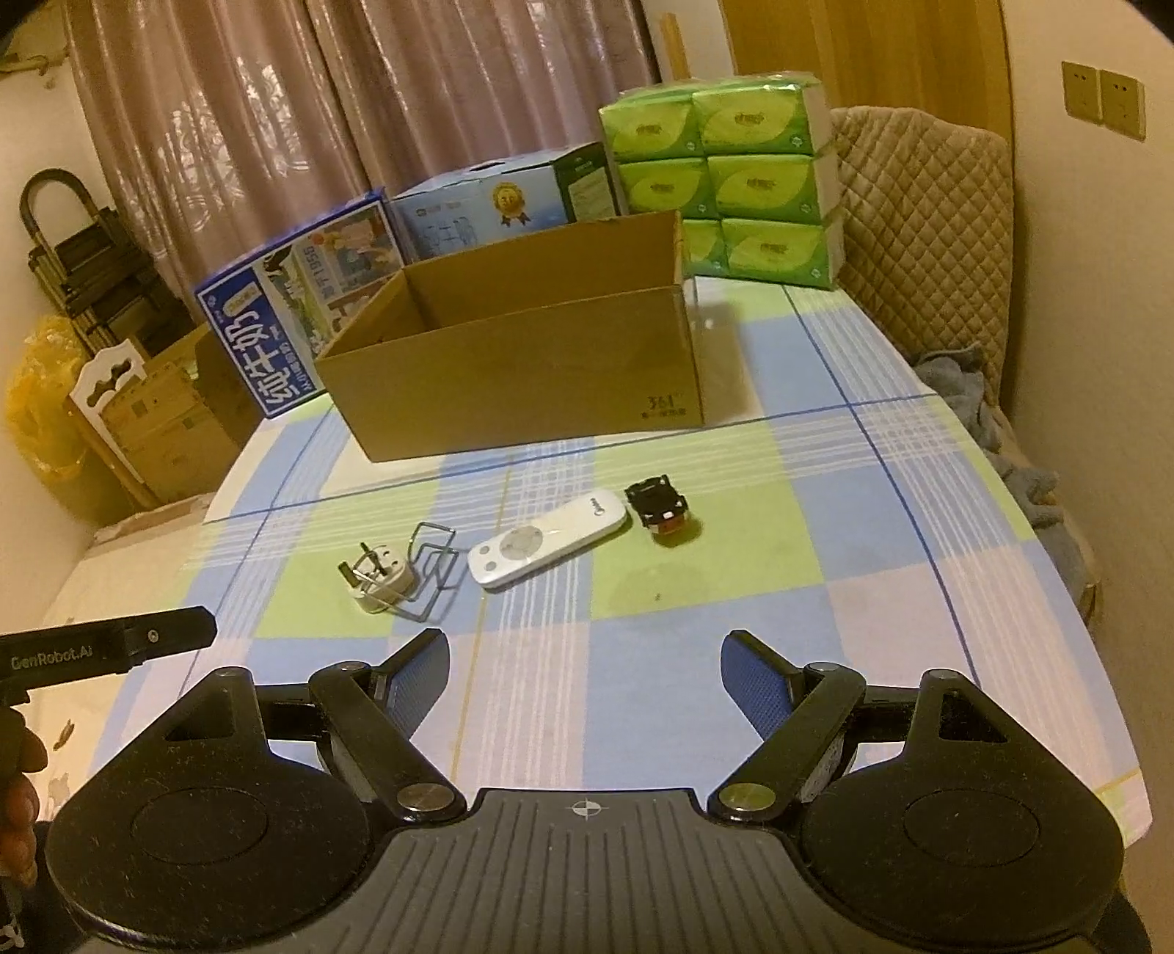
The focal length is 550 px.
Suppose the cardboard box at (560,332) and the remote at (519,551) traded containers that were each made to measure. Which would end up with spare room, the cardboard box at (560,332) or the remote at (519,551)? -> the remote
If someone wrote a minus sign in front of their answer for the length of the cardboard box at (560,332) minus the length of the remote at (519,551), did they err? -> yes
